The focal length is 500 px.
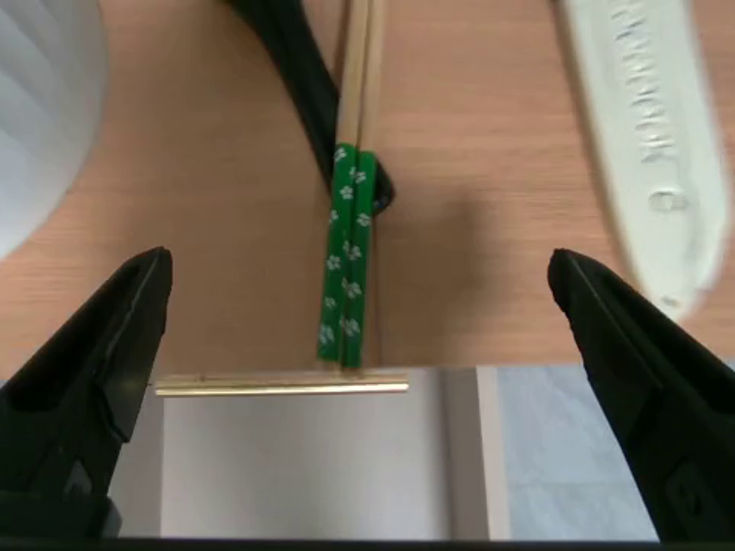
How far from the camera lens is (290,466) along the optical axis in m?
0.565

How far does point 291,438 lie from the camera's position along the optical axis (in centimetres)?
57.4

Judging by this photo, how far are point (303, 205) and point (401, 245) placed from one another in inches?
1.72

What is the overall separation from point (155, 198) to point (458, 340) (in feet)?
0.451

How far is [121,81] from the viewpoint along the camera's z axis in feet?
0.693

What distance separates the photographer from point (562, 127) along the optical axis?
0.223 m

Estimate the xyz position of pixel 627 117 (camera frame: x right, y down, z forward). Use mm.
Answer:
(108, -66, 219)

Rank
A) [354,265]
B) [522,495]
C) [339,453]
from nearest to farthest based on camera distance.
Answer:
1. [354,265]
2. [339,453]
3. [522,495]

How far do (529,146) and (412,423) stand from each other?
43.8 centimetres

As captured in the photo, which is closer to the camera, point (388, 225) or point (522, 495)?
point (388, 225)

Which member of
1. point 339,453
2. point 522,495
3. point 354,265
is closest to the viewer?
point 354,265

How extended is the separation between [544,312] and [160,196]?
0.164 meters

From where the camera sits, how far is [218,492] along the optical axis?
544mm

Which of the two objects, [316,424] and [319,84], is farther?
[316,424]

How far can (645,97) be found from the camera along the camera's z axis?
8.79 inches

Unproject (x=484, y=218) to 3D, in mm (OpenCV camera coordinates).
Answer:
(48, -24, 213)

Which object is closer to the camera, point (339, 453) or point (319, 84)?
point (319, 84)

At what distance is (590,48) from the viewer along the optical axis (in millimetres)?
223

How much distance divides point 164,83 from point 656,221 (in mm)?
214

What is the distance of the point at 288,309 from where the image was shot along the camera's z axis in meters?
0.200

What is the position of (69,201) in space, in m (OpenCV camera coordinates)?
(-0.123, -0.031, 0.198)

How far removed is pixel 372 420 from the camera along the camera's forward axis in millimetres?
589

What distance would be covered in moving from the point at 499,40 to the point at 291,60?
0.321 feet
